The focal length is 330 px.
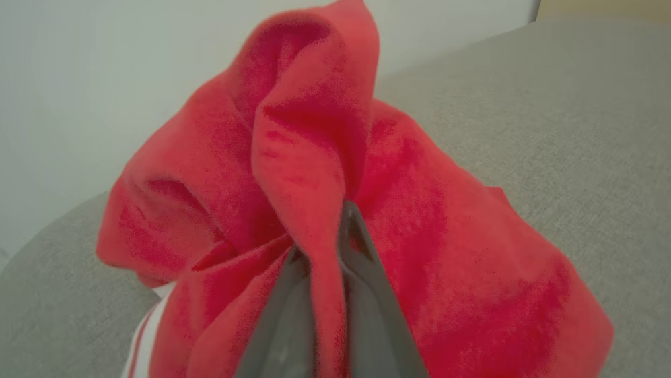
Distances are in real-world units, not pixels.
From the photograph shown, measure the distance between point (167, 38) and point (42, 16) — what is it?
0.347ft

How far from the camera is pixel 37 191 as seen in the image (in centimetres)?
34.2

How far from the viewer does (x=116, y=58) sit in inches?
13.33

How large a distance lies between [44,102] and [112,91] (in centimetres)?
5.9

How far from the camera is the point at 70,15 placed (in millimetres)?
301

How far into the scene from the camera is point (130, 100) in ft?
1.192

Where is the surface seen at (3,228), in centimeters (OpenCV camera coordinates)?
(-34.1, 4.0, 33.5)

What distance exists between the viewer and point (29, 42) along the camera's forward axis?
291 millimetres

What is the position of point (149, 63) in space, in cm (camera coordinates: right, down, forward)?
(-19.7, -13.3, 35.9)

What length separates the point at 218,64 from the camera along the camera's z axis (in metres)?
0.404

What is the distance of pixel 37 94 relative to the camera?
310 mm

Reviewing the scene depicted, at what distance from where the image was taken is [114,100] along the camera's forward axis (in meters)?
0.353

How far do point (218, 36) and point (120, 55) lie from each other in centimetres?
10.5

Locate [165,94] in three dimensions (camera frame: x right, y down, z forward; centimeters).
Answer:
(-19.2, -10.7, 38.3)

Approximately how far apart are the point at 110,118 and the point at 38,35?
0.300ft

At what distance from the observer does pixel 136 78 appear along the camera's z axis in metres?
0.358

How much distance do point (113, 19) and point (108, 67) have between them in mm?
46
